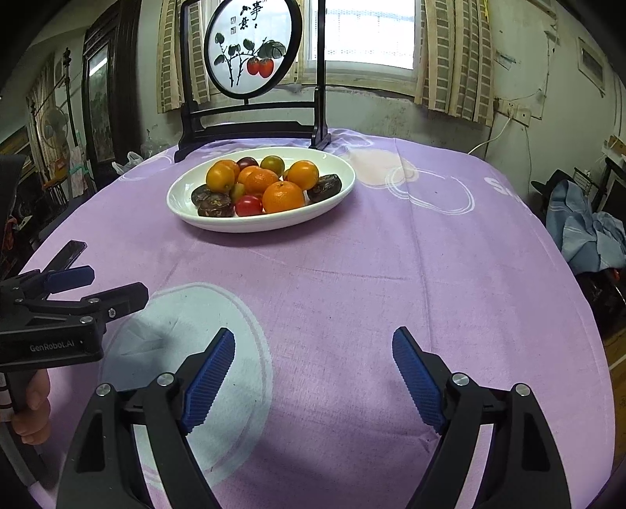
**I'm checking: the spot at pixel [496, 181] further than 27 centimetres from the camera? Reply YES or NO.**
YES.

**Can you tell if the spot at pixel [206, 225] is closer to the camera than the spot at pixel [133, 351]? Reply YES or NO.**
NO.

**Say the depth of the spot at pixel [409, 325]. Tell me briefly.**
The camera is 17.4 centimetres from the spot at pixel [409, 325].

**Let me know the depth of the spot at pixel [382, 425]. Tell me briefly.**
About 12.0 centimetres from the camera.

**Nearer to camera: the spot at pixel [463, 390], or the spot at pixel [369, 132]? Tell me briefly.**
The spot at pixel [463, 390], it seems.

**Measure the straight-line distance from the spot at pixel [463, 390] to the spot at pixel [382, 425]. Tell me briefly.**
My estimate is 7.9 centimetres.

